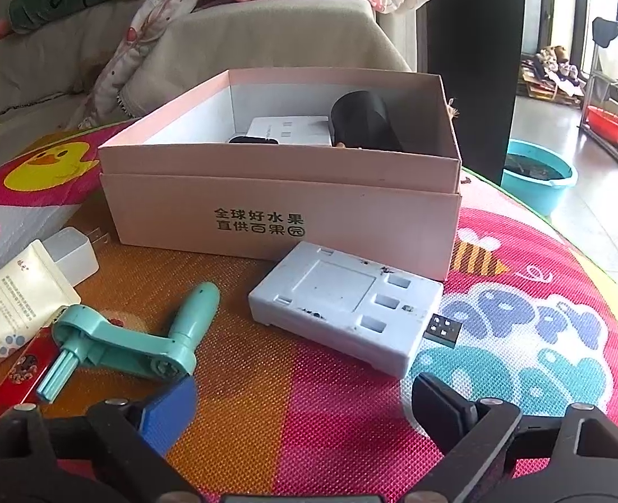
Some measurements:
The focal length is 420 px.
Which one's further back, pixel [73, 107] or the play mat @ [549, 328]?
pixel [73, 107]
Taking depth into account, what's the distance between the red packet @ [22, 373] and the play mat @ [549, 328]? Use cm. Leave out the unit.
25.5
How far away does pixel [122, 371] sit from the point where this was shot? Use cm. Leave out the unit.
16.8
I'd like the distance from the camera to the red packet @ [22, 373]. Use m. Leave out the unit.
0.153
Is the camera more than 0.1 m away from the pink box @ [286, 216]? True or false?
true
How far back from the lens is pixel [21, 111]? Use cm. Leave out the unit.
99.3
